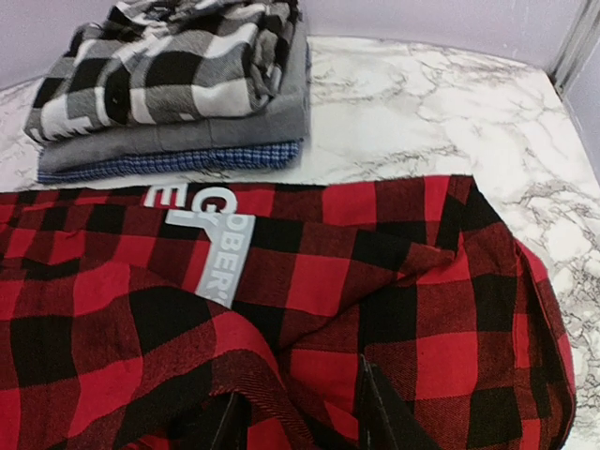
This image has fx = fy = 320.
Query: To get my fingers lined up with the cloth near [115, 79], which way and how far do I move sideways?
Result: Just about 13.1 cm to the left.
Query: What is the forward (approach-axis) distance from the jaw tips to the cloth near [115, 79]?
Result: Still 16.5 cm.
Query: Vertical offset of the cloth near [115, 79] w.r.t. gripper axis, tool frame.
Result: Target offset 9.6 cm up.
